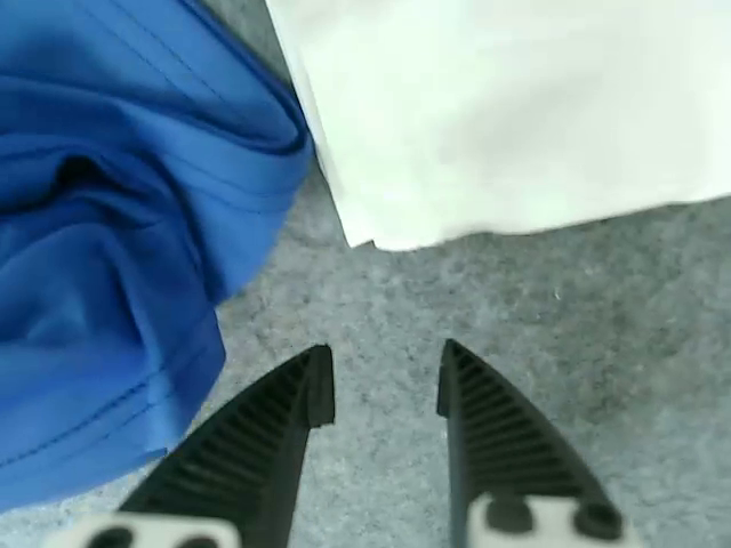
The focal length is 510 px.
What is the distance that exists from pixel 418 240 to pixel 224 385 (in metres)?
0.090

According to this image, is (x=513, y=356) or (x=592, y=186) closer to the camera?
(x=592, y=186)

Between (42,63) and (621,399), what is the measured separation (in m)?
0.216

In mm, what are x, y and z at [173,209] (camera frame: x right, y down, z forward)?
(-50, -17, 137)

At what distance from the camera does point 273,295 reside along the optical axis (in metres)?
0.168

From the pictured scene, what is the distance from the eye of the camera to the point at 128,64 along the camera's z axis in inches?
5.09

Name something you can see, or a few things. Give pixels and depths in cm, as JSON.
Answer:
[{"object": "crumpled blue shirt", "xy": [104, 228], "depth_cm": 12.3}]

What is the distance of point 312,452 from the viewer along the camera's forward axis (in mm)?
201

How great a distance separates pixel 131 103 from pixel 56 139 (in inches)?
0.89

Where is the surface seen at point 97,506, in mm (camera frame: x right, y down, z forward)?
(-108, 94, 210)

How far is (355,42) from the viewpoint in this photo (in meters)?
0.123

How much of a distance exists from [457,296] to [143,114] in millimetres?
107

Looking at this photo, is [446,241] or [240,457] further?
[446,241]

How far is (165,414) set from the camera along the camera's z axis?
125 millimetres

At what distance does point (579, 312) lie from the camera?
178 mm

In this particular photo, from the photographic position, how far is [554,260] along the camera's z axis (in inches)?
6.60

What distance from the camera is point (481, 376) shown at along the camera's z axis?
4.59 inches

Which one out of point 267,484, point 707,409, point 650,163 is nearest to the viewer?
point 267,484
